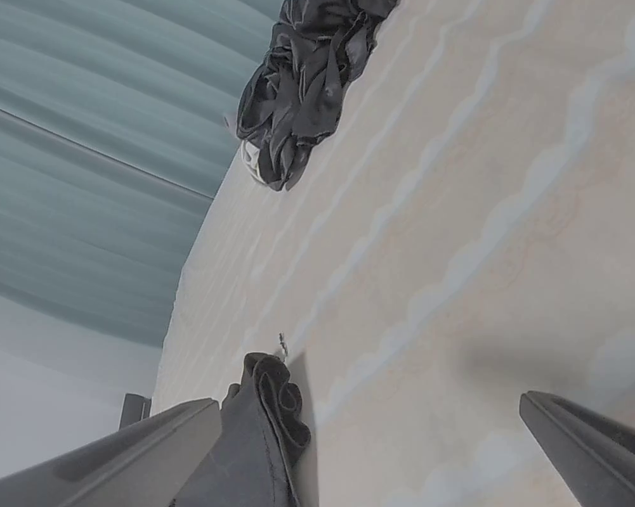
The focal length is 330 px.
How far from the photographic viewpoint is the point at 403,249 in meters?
0.183

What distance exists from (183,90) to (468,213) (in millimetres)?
1674

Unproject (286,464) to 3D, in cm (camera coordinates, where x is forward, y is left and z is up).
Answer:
(19.7, 2.3, -13.8)

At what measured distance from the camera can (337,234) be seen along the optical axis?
263 mm

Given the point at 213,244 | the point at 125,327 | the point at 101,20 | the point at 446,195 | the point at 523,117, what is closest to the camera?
the point at 523,117

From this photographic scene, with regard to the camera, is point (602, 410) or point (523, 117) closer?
point (602, 410)

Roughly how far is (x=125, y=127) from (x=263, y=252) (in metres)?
1.560

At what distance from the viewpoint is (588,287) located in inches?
3.42

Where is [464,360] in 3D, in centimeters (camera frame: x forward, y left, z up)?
(12.4, -6.0, -4.5)

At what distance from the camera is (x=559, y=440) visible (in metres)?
0.062

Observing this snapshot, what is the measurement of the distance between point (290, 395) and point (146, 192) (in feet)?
6.155

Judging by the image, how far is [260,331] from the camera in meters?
0.348

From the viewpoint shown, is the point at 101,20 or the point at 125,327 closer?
the point at 101,20

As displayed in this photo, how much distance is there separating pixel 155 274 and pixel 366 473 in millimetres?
2330

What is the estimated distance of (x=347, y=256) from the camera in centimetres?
23.8

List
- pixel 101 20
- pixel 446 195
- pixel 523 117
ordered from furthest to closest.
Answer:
pixel 101 20 > pixel 446 195 > pixel 523 117

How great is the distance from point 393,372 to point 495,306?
0.213ft

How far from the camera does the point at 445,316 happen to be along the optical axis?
14.1 centimetres

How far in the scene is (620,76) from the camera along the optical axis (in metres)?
0.086

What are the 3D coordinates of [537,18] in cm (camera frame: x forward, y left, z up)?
(13.1, -11.9, 13.1)

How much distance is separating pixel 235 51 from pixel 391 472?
5.417 feet

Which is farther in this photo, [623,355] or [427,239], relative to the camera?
[427,239]

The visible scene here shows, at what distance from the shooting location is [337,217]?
0.894ft
